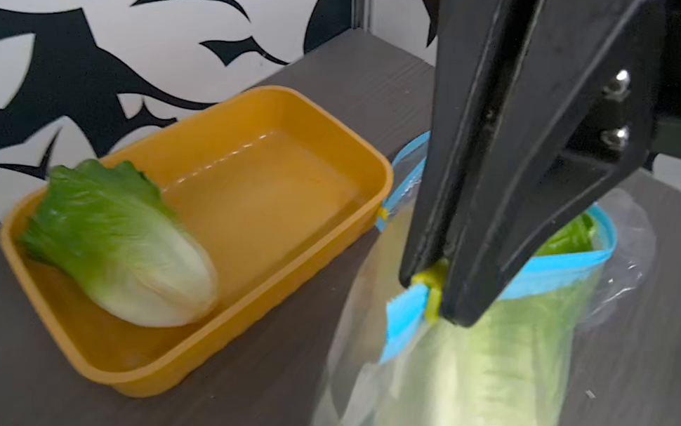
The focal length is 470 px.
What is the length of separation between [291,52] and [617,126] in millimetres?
768

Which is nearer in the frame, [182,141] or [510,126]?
[510,126]

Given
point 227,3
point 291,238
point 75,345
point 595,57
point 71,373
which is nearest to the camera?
point 595,57

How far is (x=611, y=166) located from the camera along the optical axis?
0.123 m

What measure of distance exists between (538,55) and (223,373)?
1.409 feet

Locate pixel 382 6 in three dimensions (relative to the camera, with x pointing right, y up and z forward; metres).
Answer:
(0.084, 0.370, 0.878)

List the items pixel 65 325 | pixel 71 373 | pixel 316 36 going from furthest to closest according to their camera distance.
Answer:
pixel 316 36 → pixel 71 373 → pixel 65 325

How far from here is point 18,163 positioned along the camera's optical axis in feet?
1.879

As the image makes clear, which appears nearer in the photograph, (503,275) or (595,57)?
(595,57)

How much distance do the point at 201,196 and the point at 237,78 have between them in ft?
0.821

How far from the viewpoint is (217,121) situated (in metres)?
0.603

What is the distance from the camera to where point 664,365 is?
1.510 ft

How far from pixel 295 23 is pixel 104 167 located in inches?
17.56

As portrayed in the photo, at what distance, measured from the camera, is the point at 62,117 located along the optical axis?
23.05 inches

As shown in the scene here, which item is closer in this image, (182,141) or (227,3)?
(182,141)

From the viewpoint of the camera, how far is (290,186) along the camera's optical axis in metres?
0.604

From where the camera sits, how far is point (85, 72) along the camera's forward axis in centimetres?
58.3

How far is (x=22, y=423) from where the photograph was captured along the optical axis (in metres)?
0.436

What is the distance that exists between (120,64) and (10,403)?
36.8 centimetres

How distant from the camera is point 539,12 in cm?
9.8

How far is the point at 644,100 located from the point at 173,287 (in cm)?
40.5

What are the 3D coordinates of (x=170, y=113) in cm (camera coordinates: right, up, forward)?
(-23.7, 13.6, 69.6)

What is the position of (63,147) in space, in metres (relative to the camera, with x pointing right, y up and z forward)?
(-0.330, 0.077, 0.602)
